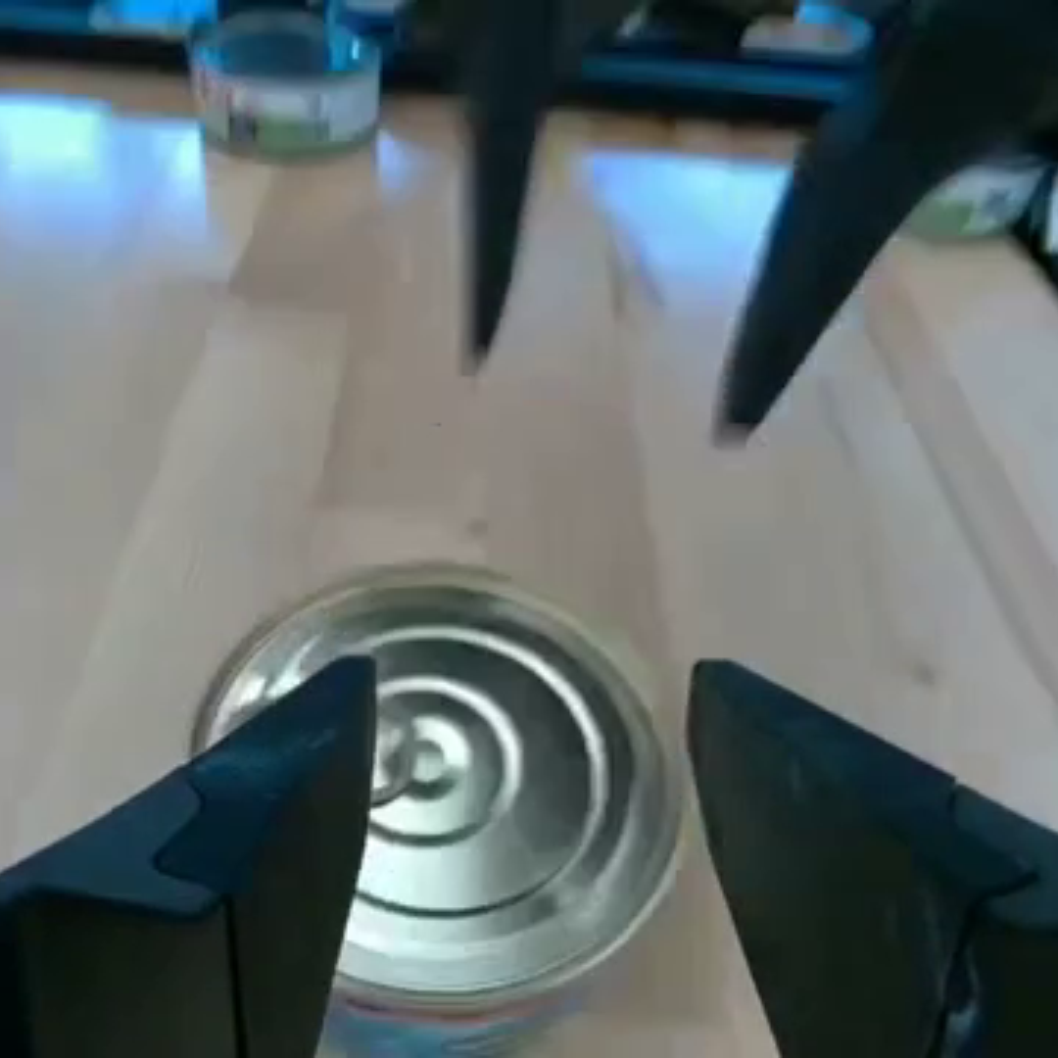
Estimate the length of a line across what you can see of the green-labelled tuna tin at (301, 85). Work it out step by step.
Physical size ≈ 8.0 cm
Opposite edges: (192, 85), (377, 85)
Size in pixels = 377 − 192 = 185 px
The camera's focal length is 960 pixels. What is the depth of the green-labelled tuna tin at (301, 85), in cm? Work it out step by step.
Distance = focal length × physical size ÷ size in pixels = 960 × 8.0 ÷ 185 = 41.5 cm
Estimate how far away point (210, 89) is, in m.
0.408
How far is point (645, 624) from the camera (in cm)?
23.6
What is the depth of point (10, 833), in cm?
18.4
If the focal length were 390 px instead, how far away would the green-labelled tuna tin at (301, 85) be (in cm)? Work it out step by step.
Distance = focal length × physical size ÷ size in pixels = 390 × 8.0 ÷ 185 = 16.9 cm
